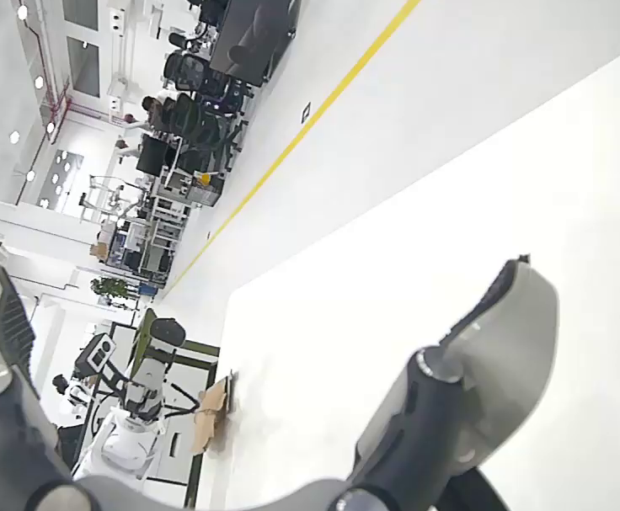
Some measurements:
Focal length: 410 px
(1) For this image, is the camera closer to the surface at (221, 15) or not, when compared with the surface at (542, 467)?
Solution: no
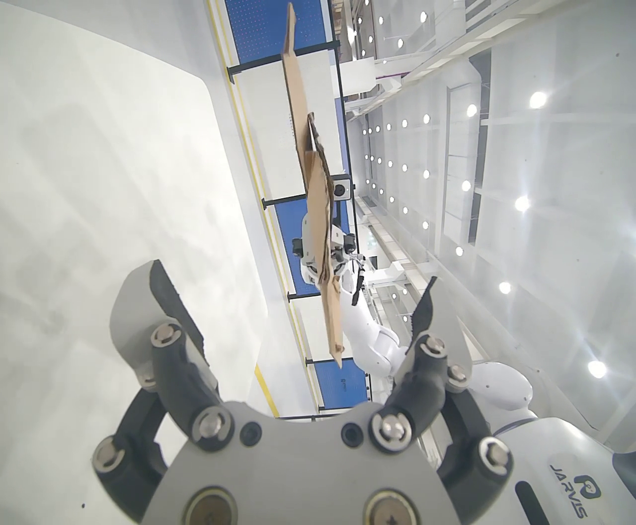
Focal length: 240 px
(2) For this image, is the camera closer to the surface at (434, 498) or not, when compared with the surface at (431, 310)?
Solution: yes
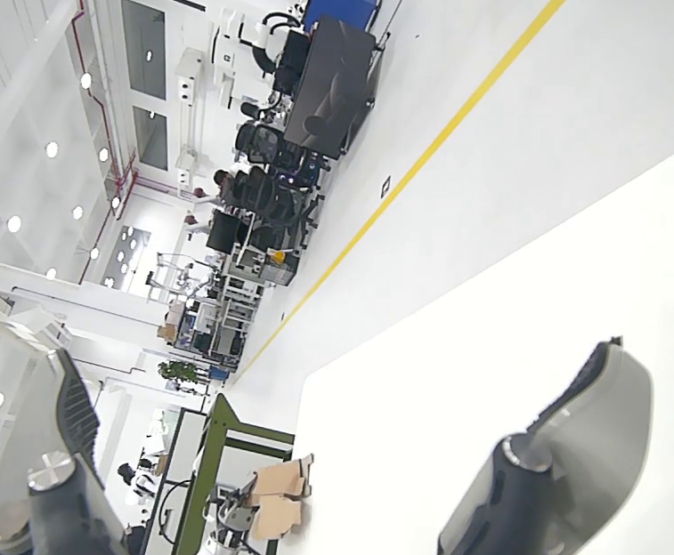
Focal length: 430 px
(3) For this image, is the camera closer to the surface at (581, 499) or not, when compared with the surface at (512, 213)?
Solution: yes
